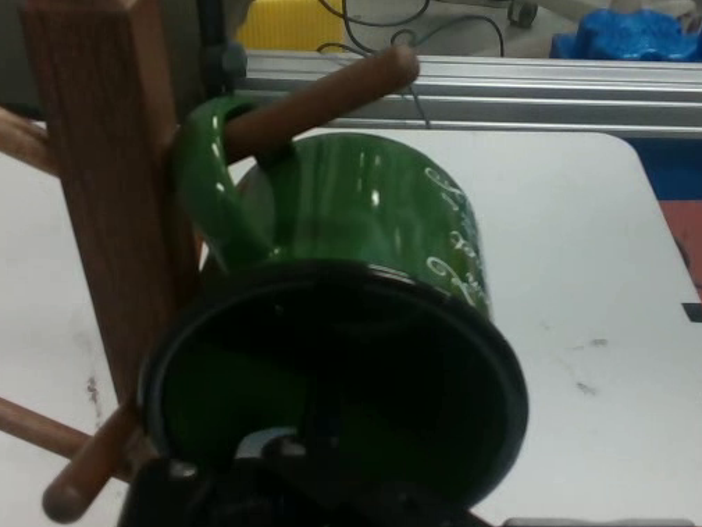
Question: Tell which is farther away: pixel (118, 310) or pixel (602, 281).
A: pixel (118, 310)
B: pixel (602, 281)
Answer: B

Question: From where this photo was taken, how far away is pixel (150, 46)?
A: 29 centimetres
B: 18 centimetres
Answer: B

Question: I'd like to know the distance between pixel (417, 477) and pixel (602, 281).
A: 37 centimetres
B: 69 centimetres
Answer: A

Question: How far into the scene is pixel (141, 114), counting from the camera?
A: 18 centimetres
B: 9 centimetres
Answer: A

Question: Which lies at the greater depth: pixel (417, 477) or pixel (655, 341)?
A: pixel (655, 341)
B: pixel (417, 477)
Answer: A

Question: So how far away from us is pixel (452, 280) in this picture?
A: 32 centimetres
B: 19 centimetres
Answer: B

